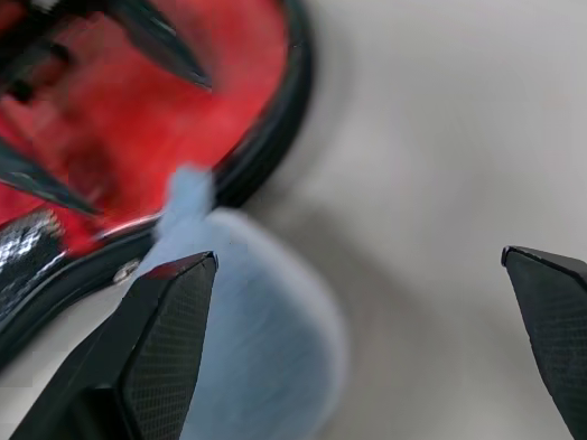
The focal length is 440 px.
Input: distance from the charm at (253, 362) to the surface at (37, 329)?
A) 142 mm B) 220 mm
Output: A)
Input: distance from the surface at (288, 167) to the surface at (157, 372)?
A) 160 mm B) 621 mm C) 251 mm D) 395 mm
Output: A)
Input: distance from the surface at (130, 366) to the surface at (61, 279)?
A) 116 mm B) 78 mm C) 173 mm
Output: C)
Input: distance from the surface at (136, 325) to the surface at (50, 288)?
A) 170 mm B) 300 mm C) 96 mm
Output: A)
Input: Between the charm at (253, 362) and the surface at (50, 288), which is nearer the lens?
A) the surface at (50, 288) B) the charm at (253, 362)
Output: B)
